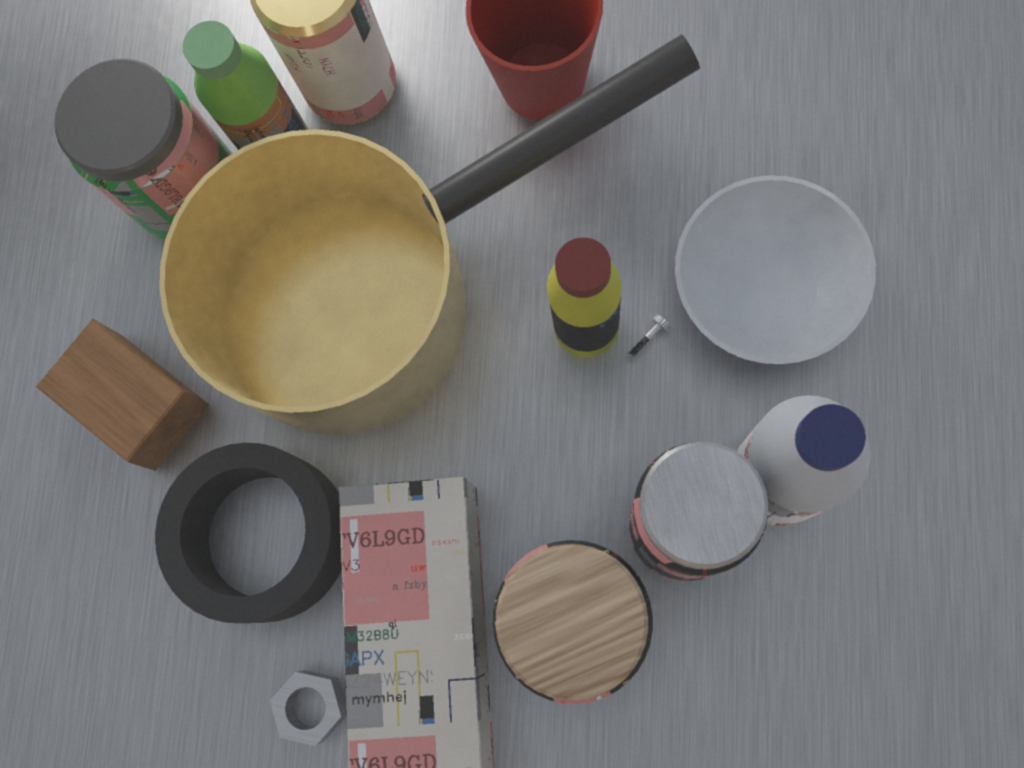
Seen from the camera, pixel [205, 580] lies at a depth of 638 mm.
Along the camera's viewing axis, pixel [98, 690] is 665 mm out.
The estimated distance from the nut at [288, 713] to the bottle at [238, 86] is 373 mm.
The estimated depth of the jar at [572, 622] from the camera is 537 mm.
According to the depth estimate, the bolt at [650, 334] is 674 mm from the camera.
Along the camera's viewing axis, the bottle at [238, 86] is 624 mm out.
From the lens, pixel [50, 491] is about 694 mm away.
